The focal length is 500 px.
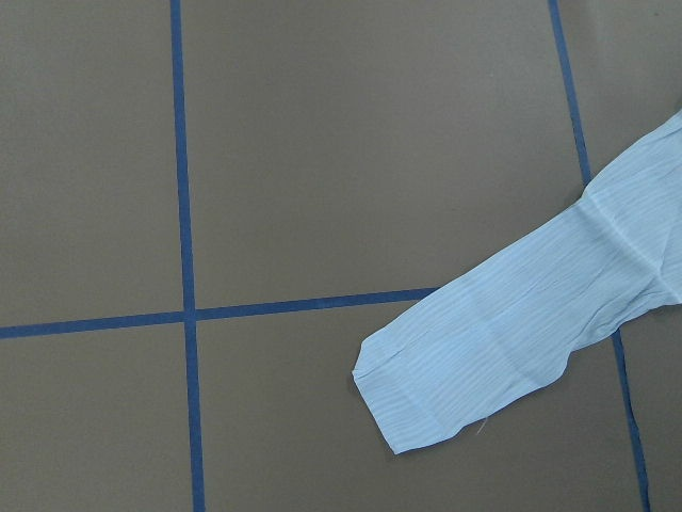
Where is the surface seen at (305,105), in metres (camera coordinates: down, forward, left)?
(-0.153, 0.492, 0.036)

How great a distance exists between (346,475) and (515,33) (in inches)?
18.71

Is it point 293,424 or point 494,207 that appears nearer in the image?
point 293,424

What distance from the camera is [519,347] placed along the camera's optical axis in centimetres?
46.5

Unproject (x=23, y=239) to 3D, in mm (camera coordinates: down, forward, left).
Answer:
(-18, 446, 287)

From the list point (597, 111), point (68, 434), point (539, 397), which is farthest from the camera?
point (597, 111)

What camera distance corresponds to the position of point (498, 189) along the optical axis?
494 mm

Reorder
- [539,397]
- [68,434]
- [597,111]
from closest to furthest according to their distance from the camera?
[68,434] → [539,397] → [597,111]

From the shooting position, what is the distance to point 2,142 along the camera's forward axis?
1.508 feet

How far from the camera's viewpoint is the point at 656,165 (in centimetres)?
51.2

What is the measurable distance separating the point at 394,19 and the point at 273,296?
314 mm

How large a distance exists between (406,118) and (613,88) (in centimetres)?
22.9

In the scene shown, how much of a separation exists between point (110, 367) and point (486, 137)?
41.8 cm

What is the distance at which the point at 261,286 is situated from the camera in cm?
45.7

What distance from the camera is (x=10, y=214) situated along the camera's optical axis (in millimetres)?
449

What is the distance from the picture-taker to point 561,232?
49.0cm

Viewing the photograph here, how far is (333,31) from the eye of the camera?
509 mm

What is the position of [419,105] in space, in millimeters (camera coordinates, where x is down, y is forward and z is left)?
(-156, 503, -79)

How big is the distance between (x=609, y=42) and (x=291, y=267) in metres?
0.42

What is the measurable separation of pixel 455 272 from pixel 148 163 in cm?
30.9

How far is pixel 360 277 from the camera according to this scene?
1.531ft

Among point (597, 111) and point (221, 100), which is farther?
point (597, 111)

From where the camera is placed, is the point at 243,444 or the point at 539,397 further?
the point at 539,397
